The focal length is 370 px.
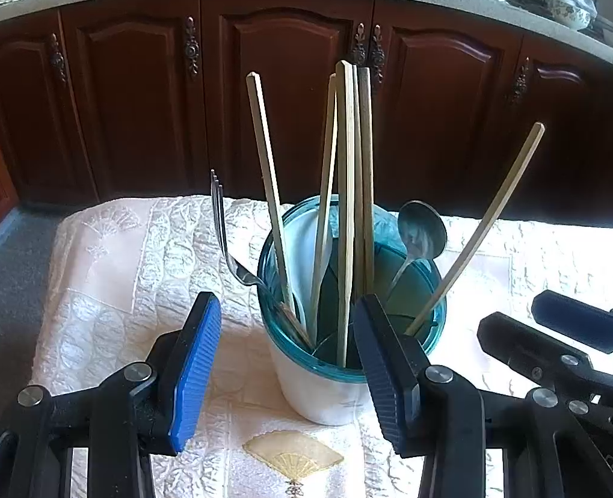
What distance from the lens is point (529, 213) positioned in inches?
45.36

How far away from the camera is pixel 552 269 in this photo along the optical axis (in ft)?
1.212

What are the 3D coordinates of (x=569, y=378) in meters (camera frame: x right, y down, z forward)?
(0.089, 0.046, 0.098)

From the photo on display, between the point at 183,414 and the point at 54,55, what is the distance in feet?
3.539

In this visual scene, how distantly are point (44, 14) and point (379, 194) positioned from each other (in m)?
1.106

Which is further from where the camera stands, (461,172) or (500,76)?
(461,172)

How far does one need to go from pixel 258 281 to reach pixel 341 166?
8.2 centimetres

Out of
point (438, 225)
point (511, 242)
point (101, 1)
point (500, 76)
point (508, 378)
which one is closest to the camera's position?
point (438, 225)

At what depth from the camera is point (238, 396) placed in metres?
0.289

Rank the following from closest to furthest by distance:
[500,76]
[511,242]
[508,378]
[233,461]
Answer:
[233,461] → [508,378] → [511,242] → [500,76]

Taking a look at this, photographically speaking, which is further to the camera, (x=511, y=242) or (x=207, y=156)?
(x=207, y=156)

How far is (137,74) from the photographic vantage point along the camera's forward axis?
80.7 centimetres

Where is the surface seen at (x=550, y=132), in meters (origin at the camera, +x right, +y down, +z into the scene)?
(0.764, -0.342, 0.937)

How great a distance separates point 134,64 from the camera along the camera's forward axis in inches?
30.95

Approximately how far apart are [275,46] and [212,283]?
67.0cm

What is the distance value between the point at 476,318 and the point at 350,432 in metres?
0.174

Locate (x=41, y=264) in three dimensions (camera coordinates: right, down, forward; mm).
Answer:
(-868, 69, 1008)

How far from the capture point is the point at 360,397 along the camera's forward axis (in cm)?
22.1

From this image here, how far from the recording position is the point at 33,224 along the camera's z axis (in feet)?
3.660

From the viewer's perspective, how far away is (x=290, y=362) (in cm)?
20.7

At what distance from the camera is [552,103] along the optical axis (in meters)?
0.868

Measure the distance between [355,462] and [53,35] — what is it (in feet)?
3.626

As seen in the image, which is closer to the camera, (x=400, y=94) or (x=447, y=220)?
(x=447, y=220)
